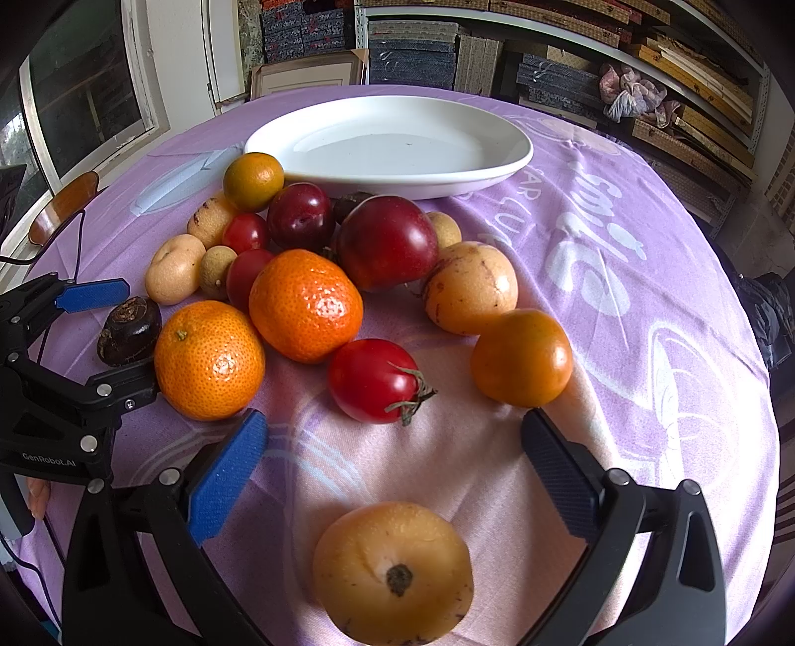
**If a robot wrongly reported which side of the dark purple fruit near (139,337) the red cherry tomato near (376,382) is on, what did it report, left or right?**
Left

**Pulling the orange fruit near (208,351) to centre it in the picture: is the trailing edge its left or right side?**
Left

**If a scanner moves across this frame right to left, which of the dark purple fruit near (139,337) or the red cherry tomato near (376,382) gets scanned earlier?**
The red cherry tomato

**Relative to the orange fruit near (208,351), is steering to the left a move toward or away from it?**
Toward

